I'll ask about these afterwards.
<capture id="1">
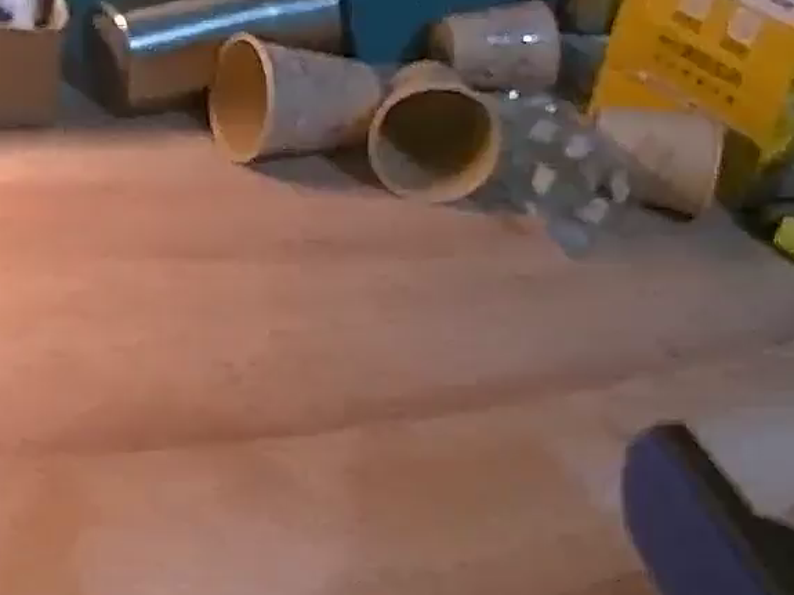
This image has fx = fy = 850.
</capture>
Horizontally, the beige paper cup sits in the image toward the left.
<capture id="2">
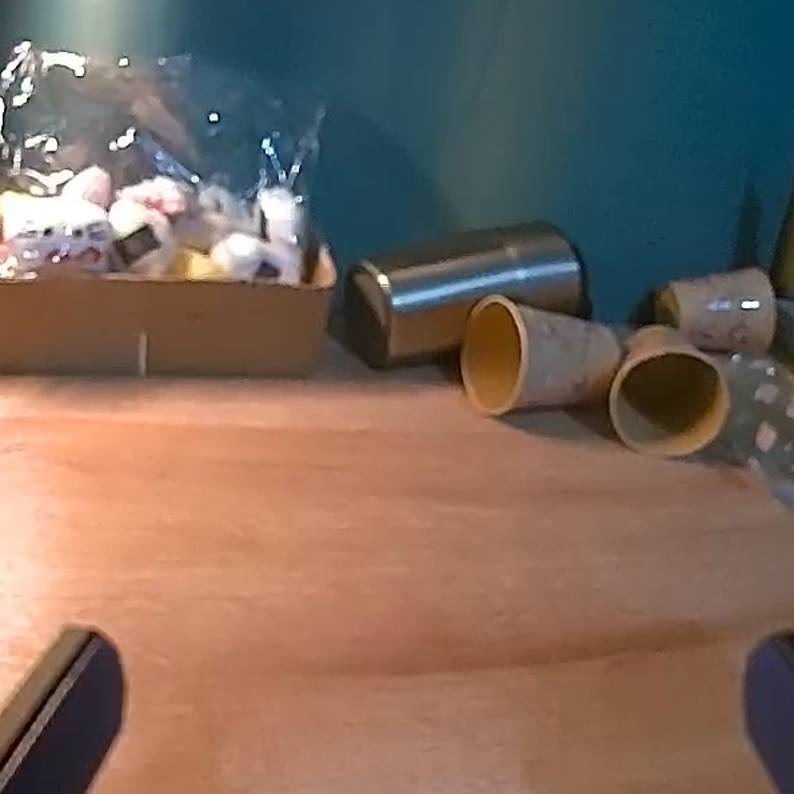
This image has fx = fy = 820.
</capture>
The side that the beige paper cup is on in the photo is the right.
